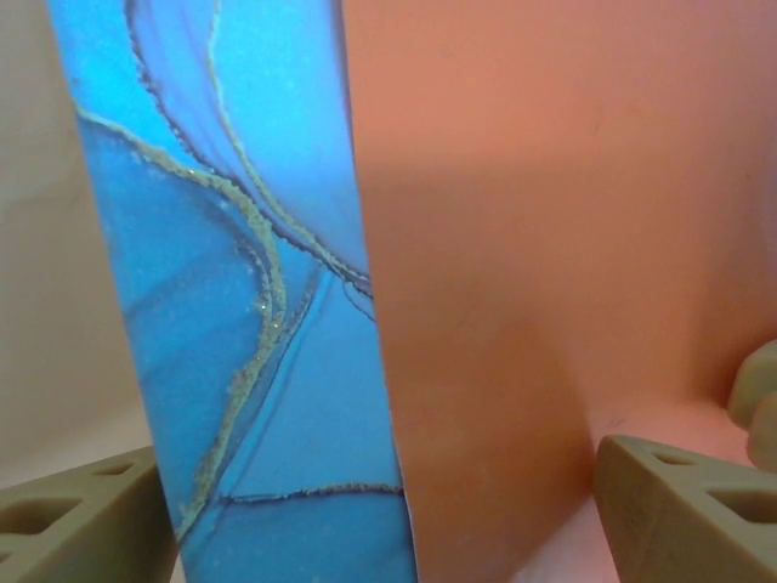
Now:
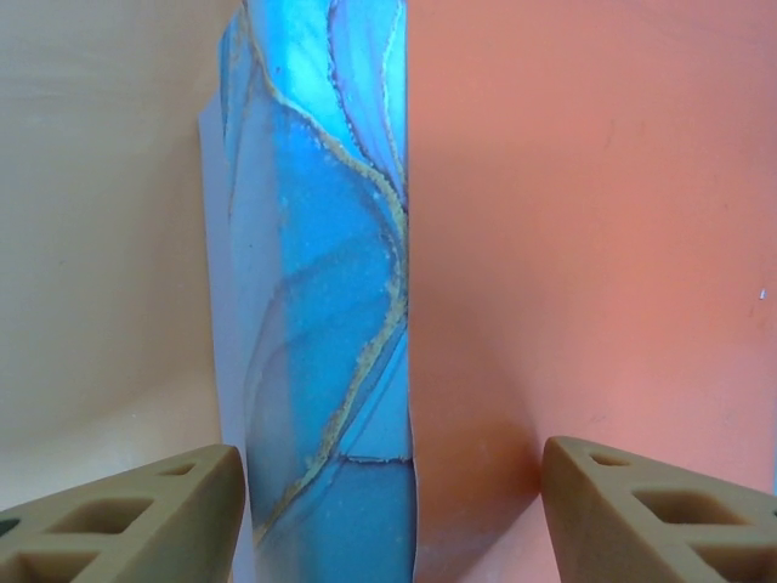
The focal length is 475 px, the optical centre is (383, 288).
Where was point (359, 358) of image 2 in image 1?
moved
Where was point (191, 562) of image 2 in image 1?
on the gripper
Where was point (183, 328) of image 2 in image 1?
hidden
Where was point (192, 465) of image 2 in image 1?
on the gripper
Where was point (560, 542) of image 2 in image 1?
on the gripper
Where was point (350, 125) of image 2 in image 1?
moved
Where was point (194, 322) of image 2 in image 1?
hidden
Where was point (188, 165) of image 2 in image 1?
hidden
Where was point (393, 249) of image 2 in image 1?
moved
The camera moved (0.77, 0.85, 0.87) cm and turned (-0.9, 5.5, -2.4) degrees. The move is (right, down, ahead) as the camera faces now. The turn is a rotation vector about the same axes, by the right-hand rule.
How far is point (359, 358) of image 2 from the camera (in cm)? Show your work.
Match in image 1: it moved, so can't triangulate
Depth ≈ 6.8 cm
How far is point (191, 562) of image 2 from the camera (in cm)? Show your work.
Match in image 1: it moves with the camera, so can't triangulate
Depth ≈ 7.1 cm
